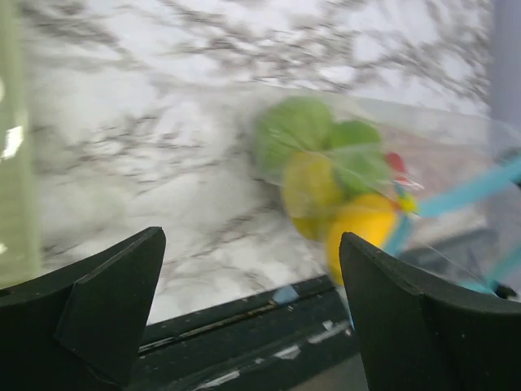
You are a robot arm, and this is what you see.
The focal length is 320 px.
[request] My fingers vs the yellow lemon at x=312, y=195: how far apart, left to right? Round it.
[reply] Right 0.05 m.
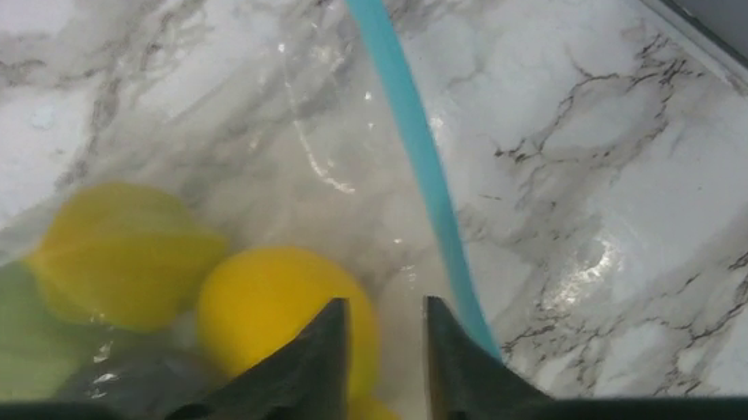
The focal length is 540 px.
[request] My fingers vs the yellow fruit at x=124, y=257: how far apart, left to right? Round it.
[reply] Left 0.09 m.
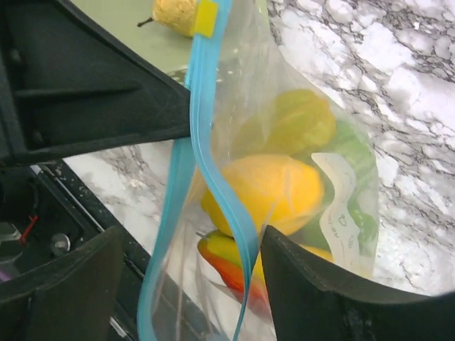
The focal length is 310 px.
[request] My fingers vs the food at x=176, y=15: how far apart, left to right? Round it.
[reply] Left 0.02 m.
